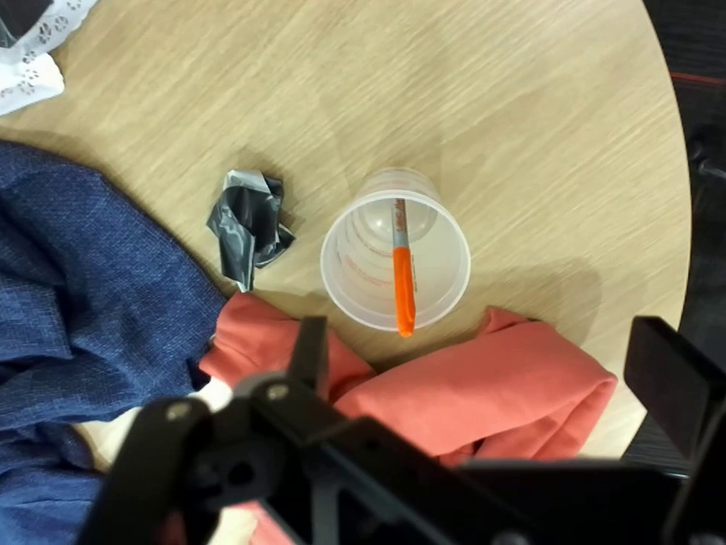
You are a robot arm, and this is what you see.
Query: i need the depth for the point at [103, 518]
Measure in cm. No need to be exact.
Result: ~8 cm
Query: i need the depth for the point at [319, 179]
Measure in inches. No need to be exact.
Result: ~17 in
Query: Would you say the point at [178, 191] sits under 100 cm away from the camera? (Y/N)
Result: Y
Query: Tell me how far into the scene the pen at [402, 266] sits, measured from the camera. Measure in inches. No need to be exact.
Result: ~15 in
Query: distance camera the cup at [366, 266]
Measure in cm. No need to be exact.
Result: ~41 cm
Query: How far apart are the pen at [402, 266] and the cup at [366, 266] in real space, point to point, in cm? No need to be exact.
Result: ~4 cm
